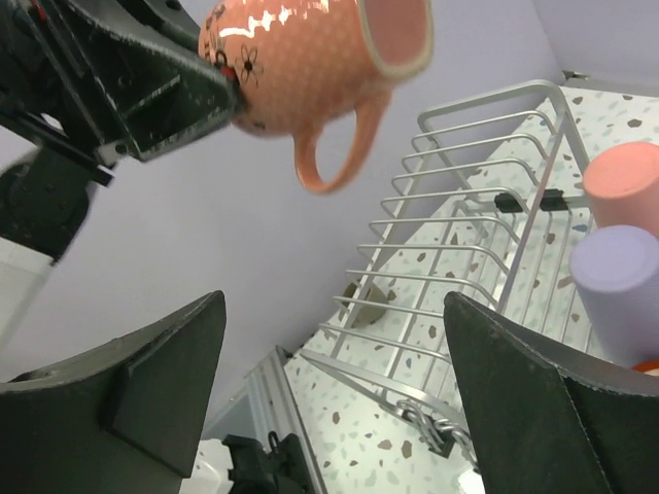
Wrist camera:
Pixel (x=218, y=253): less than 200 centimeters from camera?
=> yes
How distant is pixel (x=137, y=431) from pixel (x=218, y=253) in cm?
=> around 60.5 centimeters
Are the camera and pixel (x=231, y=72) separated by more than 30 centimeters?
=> no
